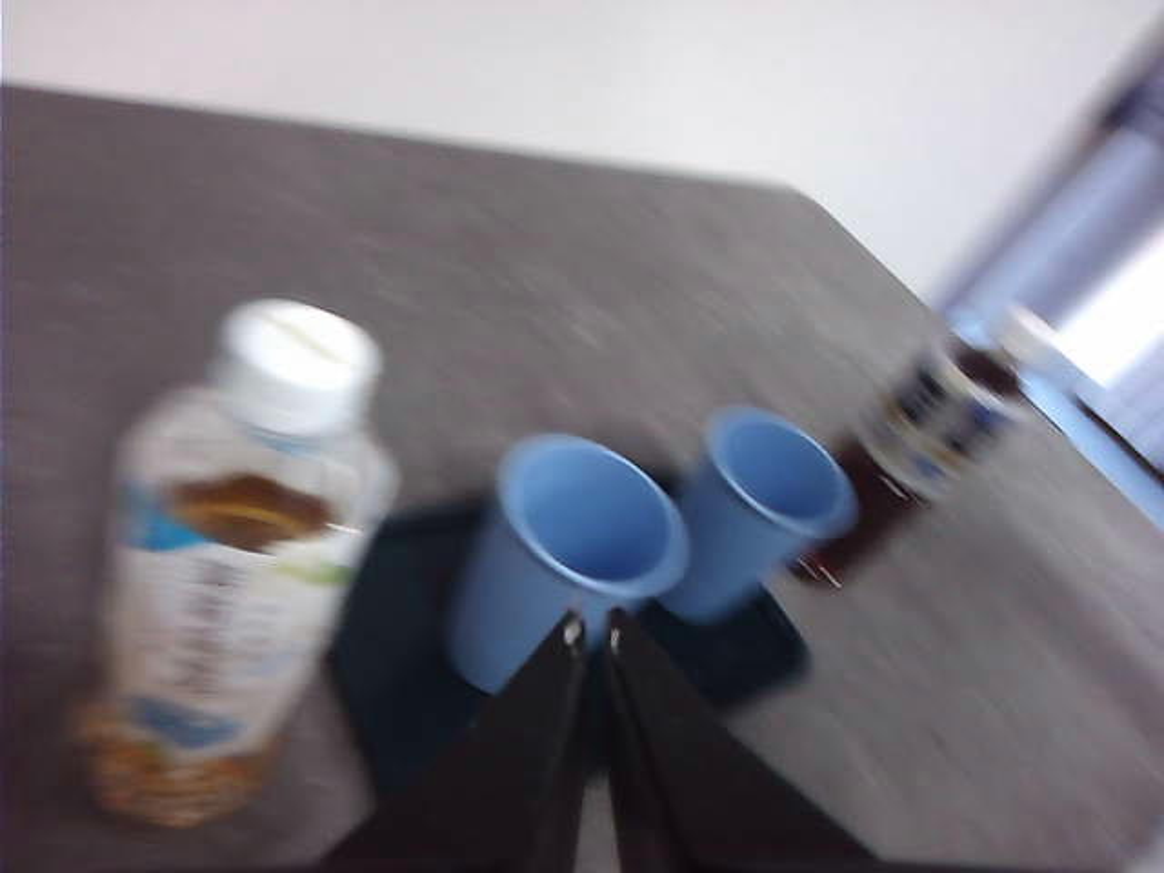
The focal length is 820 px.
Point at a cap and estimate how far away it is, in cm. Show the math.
Location: (297, 368)
Edge pixels: (273, 431), (314, 308)
Apparent size = sqrt((314 - 273)^2 + (431 - 308)^2) = 130 px
Real size ≈ 3.2 cm
Depth = focal length * real size / apparent size = 820 * 3.2 / 130 = 20.2 cm
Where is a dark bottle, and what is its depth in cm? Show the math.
Location: (912, 446)
Edge pixels: (876, 406), (952, 481)
Apparent size = sqrt((952 - 876)^2 + (481 - 406)^2) = 107 px
Real size ≈ 6.3 cm
Depth = focal length * real size / apparent size = 820 * 6.3 / 107 = 48.3 cm
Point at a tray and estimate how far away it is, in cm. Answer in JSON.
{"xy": [406, 701], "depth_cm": 37.4}
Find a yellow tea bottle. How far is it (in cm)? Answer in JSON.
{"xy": [257, 482], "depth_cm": 20.3}
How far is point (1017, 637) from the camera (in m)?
0.615
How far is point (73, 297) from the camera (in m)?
0.465
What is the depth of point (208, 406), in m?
0.201
